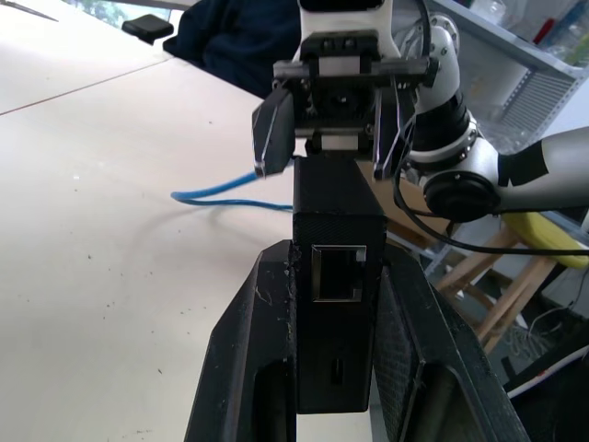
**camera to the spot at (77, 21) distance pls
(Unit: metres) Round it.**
about 0.64 metres

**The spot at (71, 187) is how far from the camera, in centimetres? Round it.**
about 30 centimetres

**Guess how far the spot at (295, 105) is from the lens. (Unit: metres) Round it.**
about 0.18 metres

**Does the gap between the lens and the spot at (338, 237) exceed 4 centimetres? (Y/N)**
Y

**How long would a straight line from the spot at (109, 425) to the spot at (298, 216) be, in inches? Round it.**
about 7 inches

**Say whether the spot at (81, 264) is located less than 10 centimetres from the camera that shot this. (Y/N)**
N

